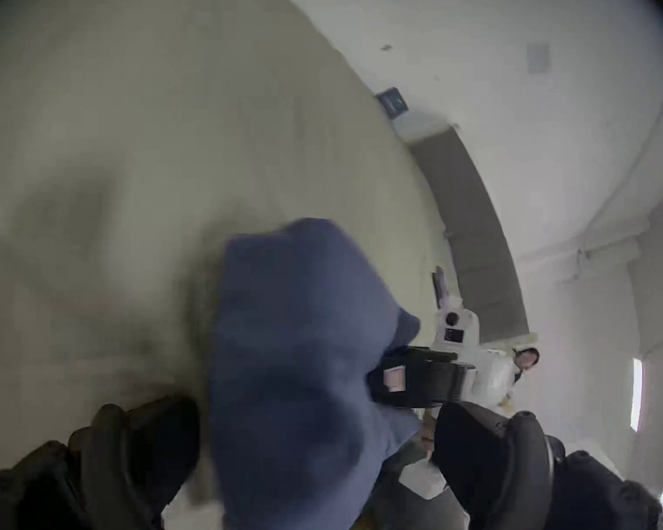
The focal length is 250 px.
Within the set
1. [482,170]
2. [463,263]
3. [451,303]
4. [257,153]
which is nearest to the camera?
[257,153]

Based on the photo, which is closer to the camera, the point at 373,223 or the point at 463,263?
the point at 373,223

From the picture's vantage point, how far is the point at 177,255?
3.72 inches

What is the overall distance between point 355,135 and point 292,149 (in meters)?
0.254

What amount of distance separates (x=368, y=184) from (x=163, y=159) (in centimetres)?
31.3

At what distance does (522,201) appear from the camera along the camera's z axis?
81.41 inches

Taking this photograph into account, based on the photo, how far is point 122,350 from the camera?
6.3cm

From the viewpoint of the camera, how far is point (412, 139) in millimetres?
1251

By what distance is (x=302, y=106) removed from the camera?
25.8 cm

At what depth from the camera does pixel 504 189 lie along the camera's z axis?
185.9 cm

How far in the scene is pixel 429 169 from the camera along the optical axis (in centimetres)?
115.5

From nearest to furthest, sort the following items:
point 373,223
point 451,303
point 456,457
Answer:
1. point 456,457
2. point 373,223
3. point 451,303

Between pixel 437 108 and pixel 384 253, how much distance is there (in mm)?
1273

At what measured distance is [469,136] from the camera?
4.302 feet

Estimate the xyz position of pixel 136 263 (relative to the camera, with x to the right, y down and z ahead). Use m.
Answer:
(-0.076, -0.002, 0.077)

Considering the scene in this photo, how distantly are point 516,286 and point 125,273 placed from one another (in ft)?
3.749

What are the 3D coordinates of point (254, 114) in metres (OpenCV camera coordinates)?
(-0.060, -0.124, 0.172)

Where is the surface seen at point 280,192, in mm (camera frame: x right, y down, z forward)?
(-36, -53, 172)

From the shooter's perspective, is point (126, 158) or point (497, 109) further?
point (497, 109)

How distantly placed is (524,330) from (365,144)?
3.030ft

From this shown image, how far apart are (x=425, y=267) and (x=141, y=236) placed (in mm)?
598

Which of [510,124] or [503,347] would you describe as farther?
[510,124]

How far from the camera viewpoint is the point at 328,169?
260 millimetres
